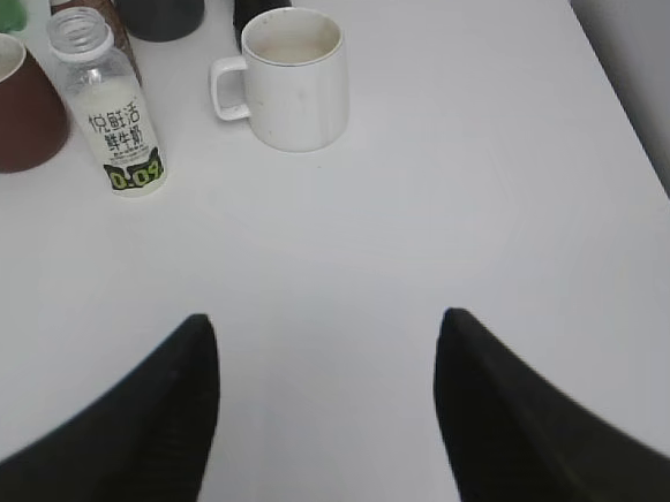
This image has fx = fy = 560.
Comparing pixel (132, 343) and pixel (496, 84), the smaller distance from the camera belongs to pixel (132, 343).
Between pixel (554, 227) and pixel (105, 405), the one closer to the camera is pixel (105, 405).
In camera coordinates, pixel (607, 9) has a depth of 570 millimeters.
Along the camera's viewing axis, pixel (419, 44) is 560 millimeters out.
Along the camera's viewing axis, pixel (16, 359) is 368 millimeters out.
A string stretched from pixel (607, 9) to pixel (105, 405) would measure 633 millimeters.
